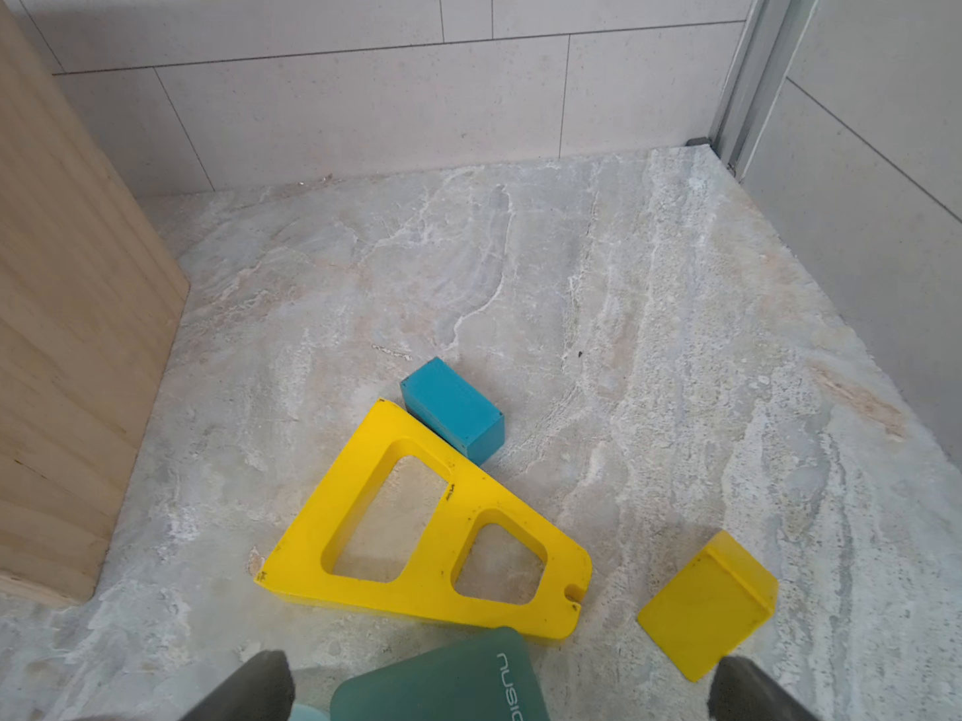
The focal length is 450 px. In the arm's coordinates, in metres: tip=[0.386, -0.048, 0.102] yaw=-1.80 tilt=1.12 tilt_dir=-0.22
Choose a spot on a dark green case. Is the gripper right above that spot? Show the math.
Dark green case: at (445, 713)
Going straight down, the gripper lands at: (507, 713)
Error right in the picture: about -0.021 m
Error up in the picture: about 0.000 m
Picture right, in the arm's axes = (cos(yaw), sin(yaw)) = (cos(-1.80), sin(-1.80)) = (-0.227, -0.974)
Picture up, in the arm's axes = (-sin(yaw), cos(yaw)) = (0.974, -0.227)
Move = error right * picture right + error up * picture up = -0.021 * (-0.227, -0.974) + 0.000 * (0.974, -0.227) = (0.005, 0.020) m
Target = tip + move = (0.386, -0.048) + (0.005, 0.020) = (0.391, -0.028) m
Length of the move = sqrt(0.005^2 + 0.020^2) = 0.021 m
Lined up (within 0.02 m)? 0.021 >= 0.02, so no
